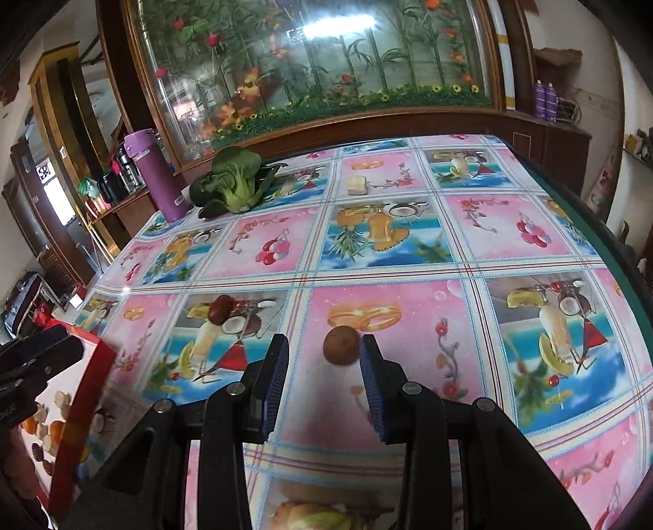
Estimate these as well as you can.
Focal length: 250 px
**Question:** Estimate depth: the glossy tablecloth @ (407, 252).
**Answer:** 0.221 m

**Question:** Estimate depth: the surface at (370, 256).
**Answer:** 0.229 m

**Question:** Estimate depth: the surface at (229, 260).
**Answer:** 0.283 m

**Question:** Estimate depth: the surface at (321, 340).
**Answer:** 0.176 m

